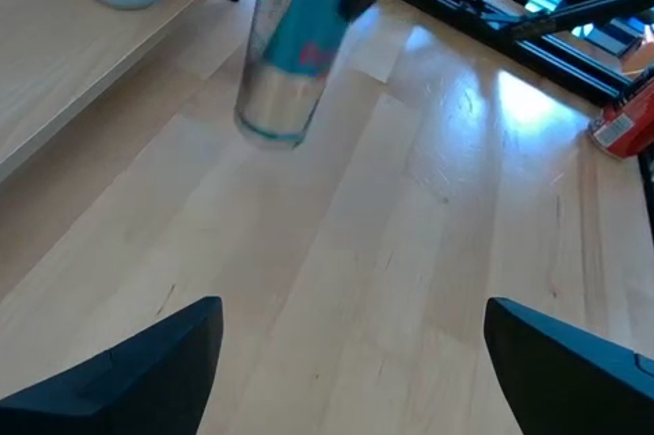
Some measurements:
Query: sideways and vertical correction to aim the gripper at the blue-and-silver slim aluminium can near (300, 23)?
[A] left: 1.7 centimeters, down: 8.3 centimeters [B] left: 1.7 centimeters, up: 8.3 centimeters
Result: B
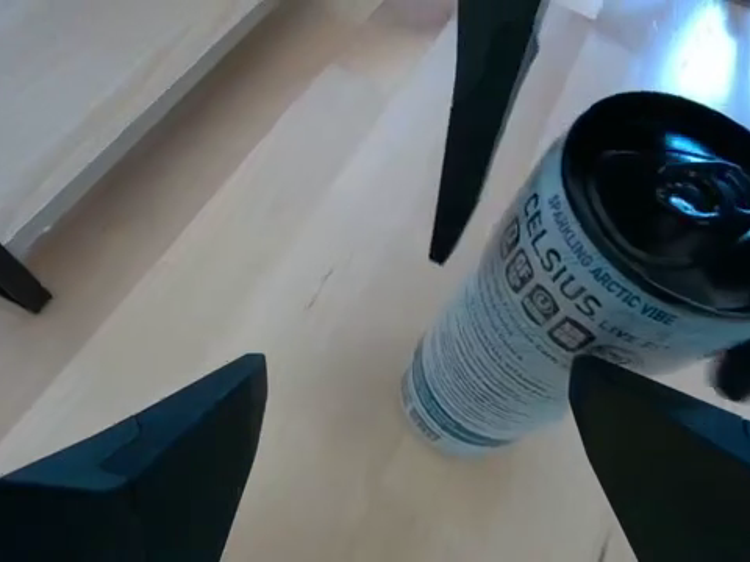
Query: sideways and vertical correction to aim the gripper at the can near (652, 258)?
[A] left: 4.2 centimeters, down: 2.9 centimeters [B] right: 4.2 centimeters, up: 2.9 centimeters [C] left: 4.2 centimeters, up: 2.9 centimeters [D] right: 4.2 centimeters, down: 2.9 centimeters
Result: B
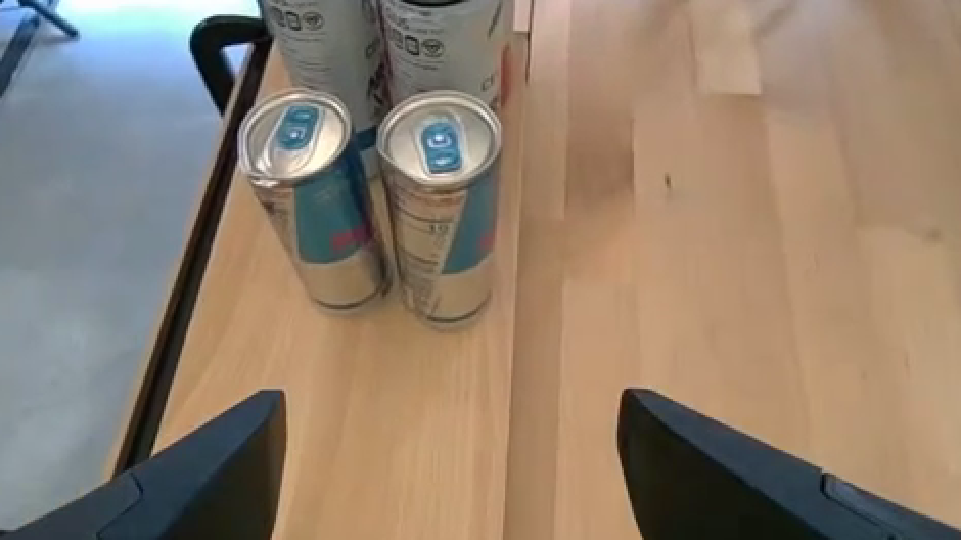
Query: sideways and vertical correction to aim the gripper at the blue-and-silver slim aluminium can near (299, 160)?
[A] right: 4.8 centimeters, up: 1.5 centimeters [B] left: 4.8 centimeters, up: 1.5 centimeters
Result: B
